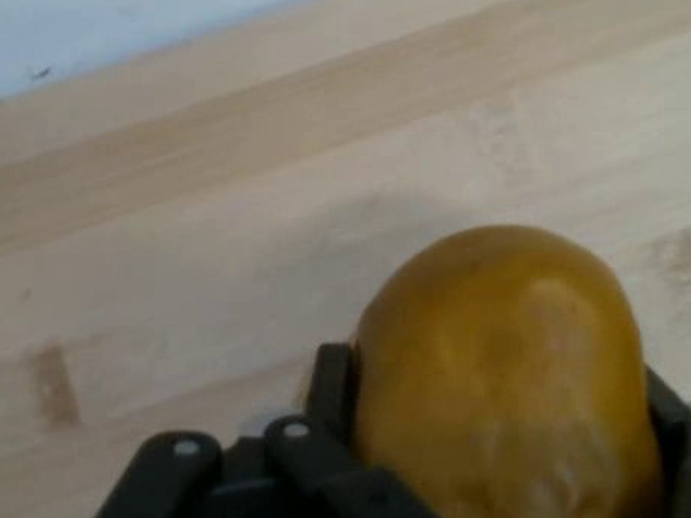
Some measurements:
Let me know the depth of the potato @ [506, 371]. Tell me briefly.
146 millimetres or so.

Less than 300 millimetres between the lens and point [334, 455]? Answer yes or no.
Yes

I want to know how far point [623, 317] is from the camera. Tell me briefly.
Looks like 158 millimetres.

What's the distance to point [217, 406] from the camera position? Answer in a sentence.
It's about 217 millimetres away.

Find the real distance, not the image one, between point [682, 270] and the potato @ [506, 371]. Tell me briefly.
About 96 millimetres apart.

